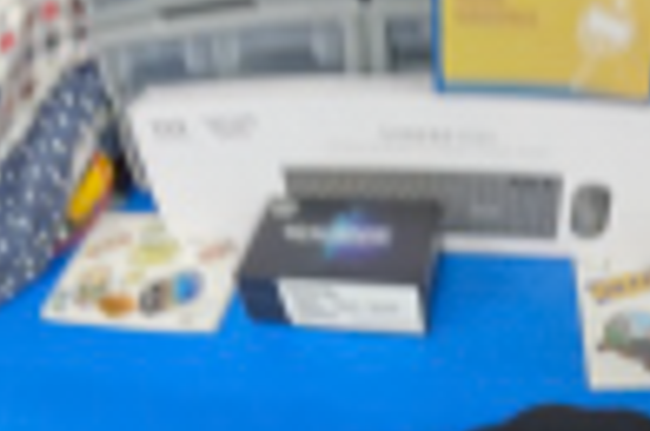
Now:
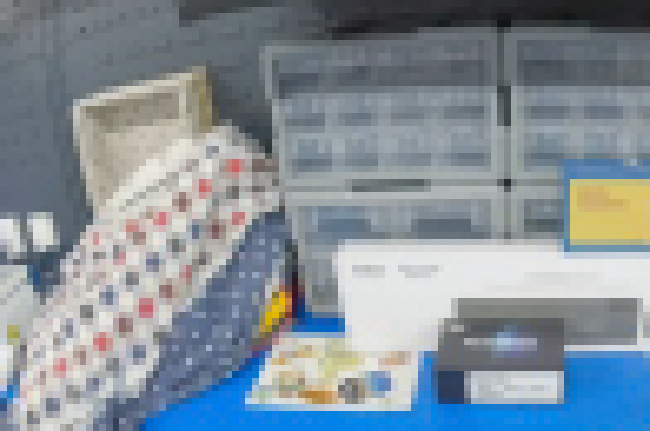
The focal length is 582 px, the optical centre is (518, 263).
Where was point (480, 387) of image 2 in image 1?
[301, 303]
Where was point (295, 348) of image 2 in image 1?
[111, 236]
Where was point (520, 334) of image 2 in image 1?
[367, 223]
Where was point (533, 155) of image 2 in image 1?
out of view
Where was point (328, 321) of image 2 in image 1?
[158, 197]
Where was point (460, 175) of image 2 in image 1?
out of view
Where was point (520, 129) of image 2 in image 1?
out of view
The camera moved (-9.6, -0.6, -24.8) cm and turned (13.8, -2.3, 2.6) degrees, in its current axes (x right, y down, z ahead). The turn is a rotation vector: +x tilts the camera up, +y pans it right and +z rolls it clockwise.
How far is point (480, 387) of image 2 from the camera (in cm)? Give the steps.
Match in image 1: (301, 303)
Lens distortion: too large to triangulate
Depth ≈ 64.1 cm
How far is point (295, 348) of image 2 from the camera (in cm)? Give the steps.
Match in image 1: (111, 236)
Lens distortion: too large to triangulate
Depth ≈ 74.6 cm
